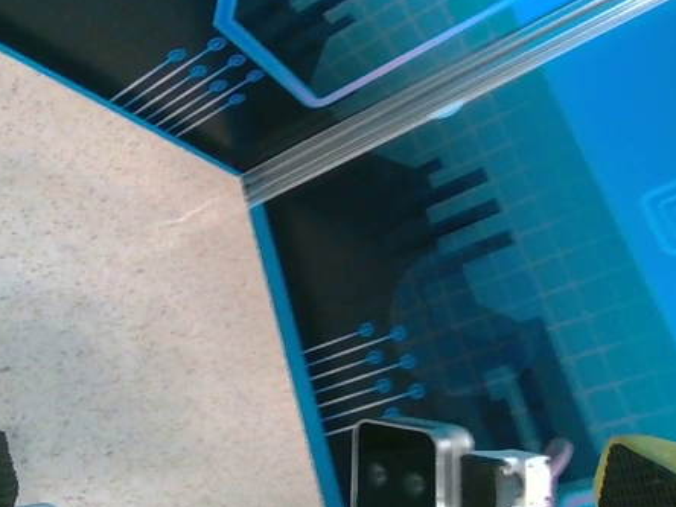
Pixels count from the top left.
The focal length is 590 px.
### What's the distance from my viewpoint to the spot at x=229, y=480? Round it. Spell it out.
Fifty-five centimetres.

### what is distance of the spot at x=125, y=258 to the camera
Round it. Spell it out.
Fifty-four centimetres.

### Give the depth of the spot at x=664, y=504 relative to the camera. Round it. Spell it out.
Eight centimetres.

### Looking at this photo, what's the depth of the spot at x=408, y=332? Round it. Spell it out.
Seventy-five centimetres.

### What is the distance between the camera and the spot at x=582, y=314? Round it. Spell it out.
Sixty-seven centimetres.

### Estimate the distance between the camera and the spot at x=216, y=87. Round it. Spell it out.
Sixty-six centimetres.

### How far do you reckon the spot at x=664, y=504 is from the spot at x=399, y=378? Round it. Spell it out.
Sixty-eight centimetres.

